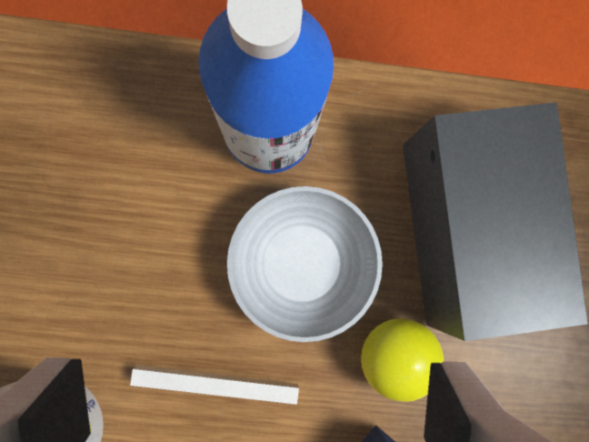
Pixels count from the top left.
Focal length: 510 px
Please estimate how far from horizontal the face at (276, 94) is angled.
Approximately 60°.
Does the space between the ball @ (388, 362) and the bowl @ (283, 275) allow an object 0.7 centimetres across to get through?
Yes.
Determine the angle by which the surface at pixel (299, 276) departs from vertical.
Approximately 90°.
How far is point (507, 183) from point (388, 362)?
Approximately 13.6 centimetres.
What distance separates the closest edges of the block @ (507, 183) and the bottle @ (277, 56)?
Approximately 6.9 centimetres.
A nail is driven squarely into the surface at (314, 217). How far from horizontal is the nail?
Approximately 48°.
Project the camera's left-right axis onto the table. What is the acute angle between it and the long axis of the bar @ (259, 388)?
Approximately 7°.
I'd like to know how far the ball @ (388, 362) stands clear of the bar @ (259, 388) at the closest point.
Approximately 4.8 centimetres.
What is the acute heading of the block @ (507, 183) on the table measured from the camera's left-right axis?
Approximately 83°.
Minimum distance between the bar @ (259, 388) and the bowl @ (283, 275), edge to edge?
Approximately 4.1 centimetres.
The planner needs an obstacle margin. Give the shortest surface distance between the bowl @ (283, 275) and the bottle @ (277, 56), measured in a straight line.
Approximately 1.8 centimetres.
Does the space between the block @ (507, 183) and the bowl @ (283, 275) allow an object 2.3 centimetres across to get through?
Yes.
